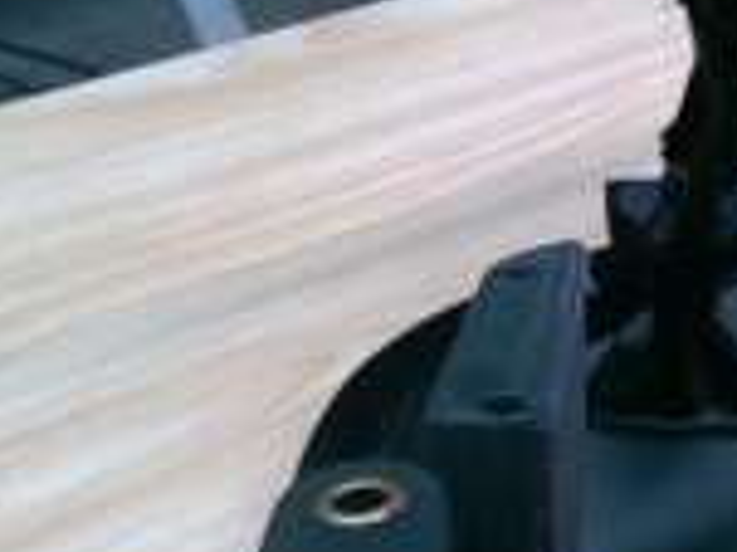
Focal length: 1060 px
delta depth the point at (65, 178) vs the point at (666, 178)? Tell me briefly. Around 17.6 centimeters deeper.
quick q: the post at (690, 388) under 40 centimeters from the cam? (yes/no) yes
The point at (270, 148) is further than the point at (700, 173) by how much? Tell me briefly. It's 18.8 centimeters farther away.
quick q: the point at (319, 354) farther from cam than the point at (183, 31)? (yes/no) no
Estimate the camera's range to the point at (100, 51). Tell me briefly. It's 160.5 centimeters away.
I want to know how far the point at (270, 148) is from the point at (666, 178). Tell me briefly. roughly 20.3 centimeters
